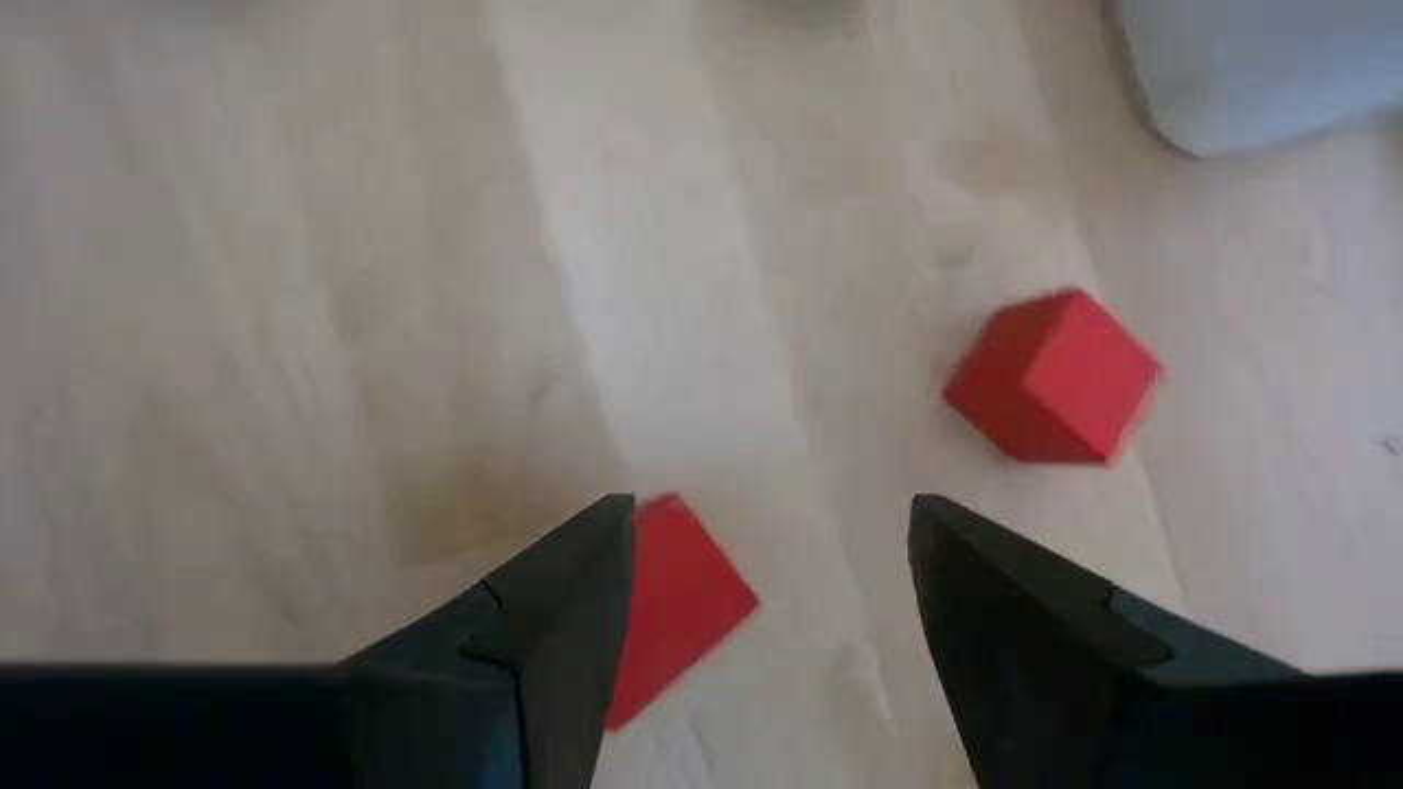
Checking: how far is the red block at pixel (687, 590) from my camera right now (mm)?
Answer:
138 mm, roughly.
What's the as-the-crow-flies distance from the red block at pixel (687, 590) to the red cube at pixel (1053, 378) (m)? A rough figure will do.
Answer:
Just about 0.09 m.
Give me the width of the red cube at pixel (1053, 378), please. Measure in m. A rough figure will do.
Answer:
Roughly 0.04 m.
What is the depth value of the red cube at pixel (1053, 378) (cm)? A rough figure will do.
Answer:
It's roughly 15 cm from the lens.
